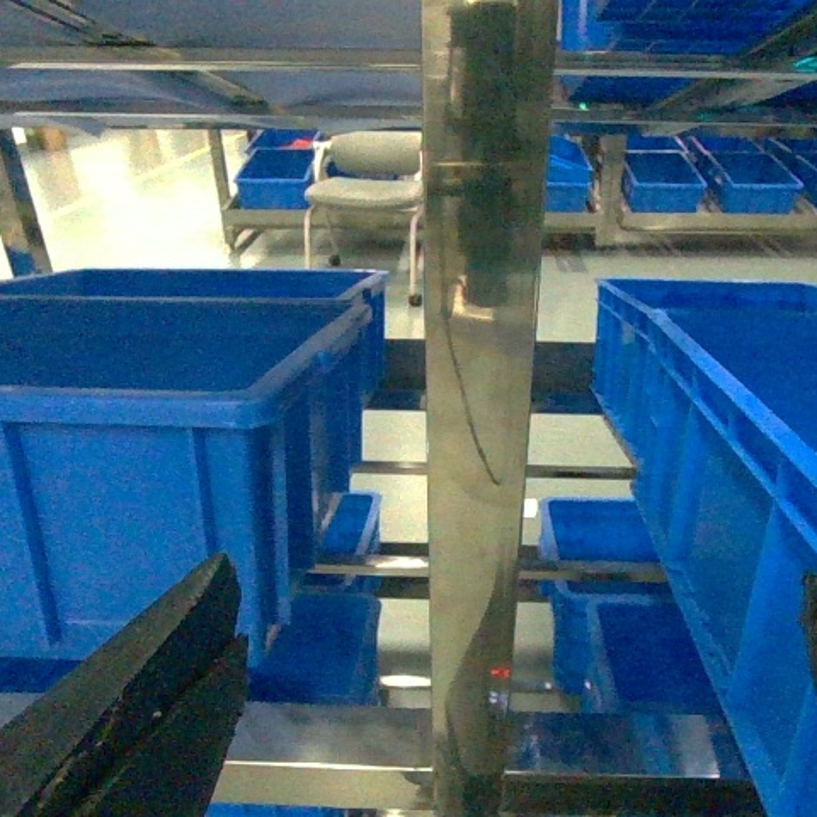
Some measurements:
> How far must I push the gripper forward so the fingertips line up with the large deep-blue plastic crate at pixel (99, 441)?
In the pointing direction, the distance still to close between the jaws and the large deep-blue plastic crate at pixel (99, 441) is 23.4 cm.
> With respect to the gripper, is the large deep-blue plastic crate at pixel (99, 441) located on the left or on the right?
Relative to my fingers, the large deep-blue plastic crate at pixel (99, 441) is on my left.
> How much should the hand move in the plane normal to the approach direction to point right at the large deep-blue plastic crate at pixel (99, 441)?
The in-plane displacement from the gripper axis to the large deep-blue plastic crate at pixel (99, 441) amounts to 20.4 cm left and 12.2 cm down.
